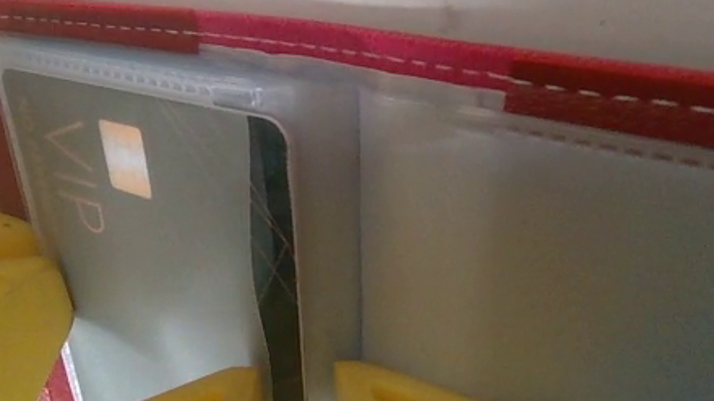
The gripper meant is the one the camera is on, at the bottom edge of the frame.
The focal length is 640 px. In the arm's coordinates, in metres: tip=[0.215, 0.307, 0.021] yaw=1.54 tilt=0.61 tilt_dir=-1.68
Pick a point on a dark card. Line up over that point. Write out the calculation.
Dark card: at (275, 252)
Where the gripper would land: (296, 397)
Offset right in the image ~ -0.003 m
Offset up in the image ~ 0.024 m
Image right, in the arm's axes = (cos(yaw), sin(yaw)) = (cos(1.54), sin(1.54)) = (0.031, 1.000)
Image up, in the arm's axes = (-sin(yaw), cos(yaw)) = (-1.000, 0.031)
Move = offset right * image right + offset up * image up = -0.003 * (0.031, 1.000) + 0.024 * (-1.000, 0.031) = (-0.024, -0.002) m
Target = tip + move = (0.215, 0.307) + (-0.024, -0.002) = (0.191, 0.305) m
Length of the move = sqrt((-0.024)**2 + (-0.002)**2) = 0.024 m
Lined up to begin with (within 0.02 m)? 0.024 >= 0.02, so no
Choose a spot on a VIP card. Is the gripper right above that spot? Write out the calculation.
VIP card: at (146, 234)
Where the gripper would land: (296, 397)
Offset right in the image ~ -0.028 m
Offset up in the image ~ 0.019 m
Image right, in the arm's axes = (cos(yaw), sin(yaw)) = (cos(1.54), sin(1.54)) = (0.031, 1.000)
Image up, in the arm's axes = (-sin(yaw), cos(yaw)) = (-1.000, 0.031)
Move = offset right * image right + offset up * image up = -0.028 * (0.031, 1.000) + 0.019 * (-1.000, 0.031) = (-0.020, -0.027) m
Target = tip + move = (0.215, 0.307) + (-0.020, -0.027) = (0.195, 0.280) m
Length of the move = sqrt((-0.020)**2 + (-0.027)**2) = 0.034 m
Lined up (within 0.02 m)? 0.034 >= 0.02, so no
